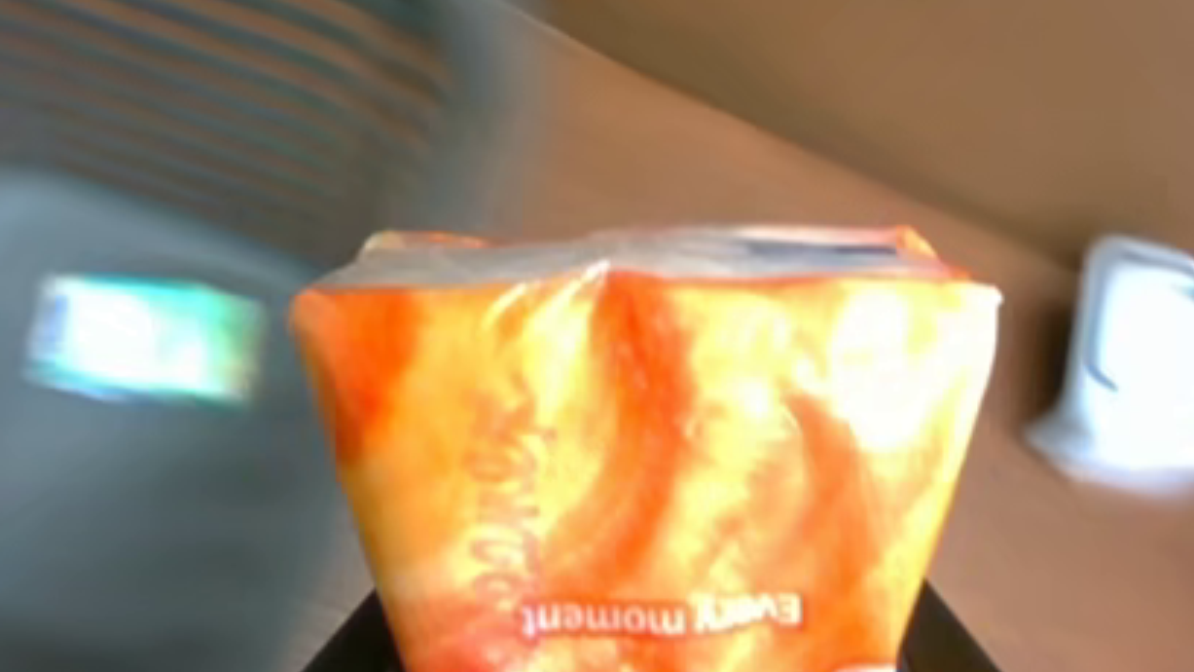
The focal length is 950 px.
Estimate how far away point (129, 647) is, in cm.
41.8
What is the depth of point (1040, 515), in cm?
58.2
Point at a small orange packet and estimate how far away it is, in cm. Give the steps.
Pixel: (652, 410)
Edge pixels: (354, 506), (947, 506)
Span in the image = 947 - 354 = 593 px
Physical span ~ 4.2 cm
Distance from the camera = focal length * physical span / span in the image = 950 * 4.2 / 593 = 6.7 cm
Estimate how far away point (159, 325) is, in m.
0.456
